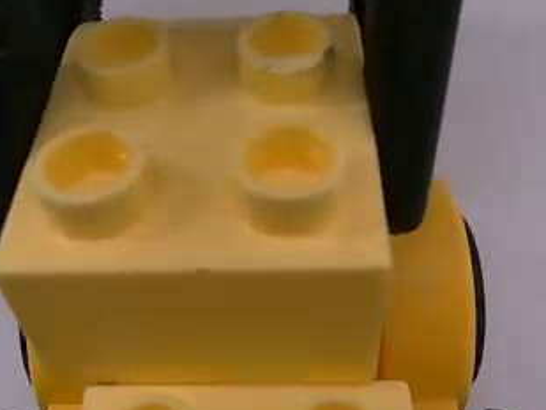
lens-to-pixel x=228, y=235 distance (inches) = 2.4
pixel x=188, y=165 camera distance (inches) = 2.5
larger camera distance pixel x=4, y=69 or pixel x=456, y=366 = pixel x=456, y=366
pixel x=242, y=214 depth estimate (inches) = 2.4
